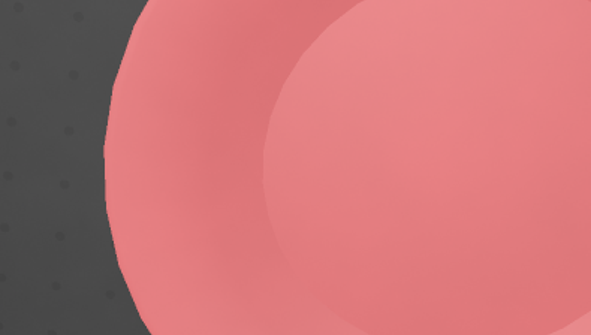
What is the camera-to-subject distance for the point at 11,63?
1.148 feet

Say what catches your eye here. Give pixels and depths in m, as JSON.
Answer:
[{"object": "plate", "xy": [481, 136], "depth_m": 0.350}]

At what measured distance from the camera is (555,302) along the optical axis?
36.9 centimetres

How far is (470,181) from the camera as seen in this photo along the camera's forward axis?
0.355 metres

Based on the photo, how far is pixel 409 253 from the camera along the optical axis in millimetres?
365
